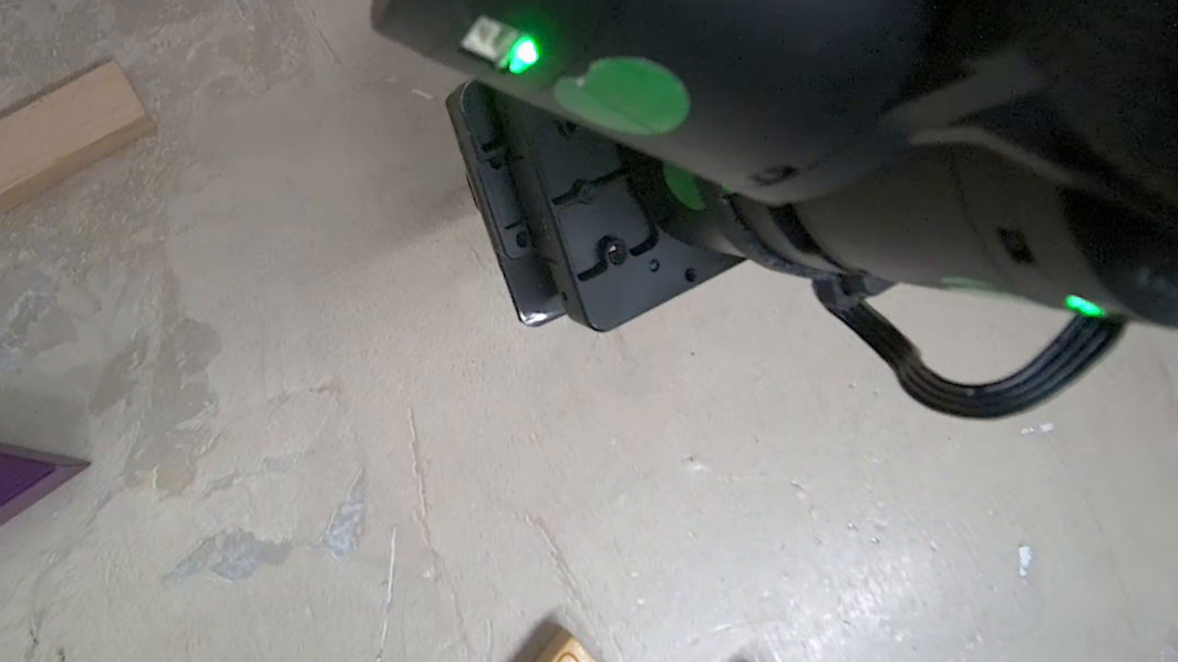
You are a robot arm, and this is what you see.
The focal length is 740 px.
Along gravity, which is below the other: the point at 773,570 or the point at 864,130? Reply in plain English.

Of the point at 773,570 and the point at 864,130, the point at 773,570 is lower.

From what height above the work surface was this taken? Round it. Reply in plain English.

The lens's height over the work surface is 29 centimeters.

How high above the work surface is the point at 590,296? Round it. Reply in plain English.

Measured up from the work surface, the point at 590,296 is at 11 centimeters.

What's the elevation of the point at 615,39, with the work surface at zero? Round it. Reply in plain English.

The point at 615,39 is 22 centimeters above the work surface.

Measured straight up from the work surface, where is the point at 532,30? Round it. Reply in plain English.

Relative to the work surface, the height of the point at 532,30 is 22 centimeters.

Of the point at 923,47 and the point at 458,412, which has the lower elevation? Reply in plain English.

Of the point at 923,47 and the point at 458,412, the point at 458,412 is lower.

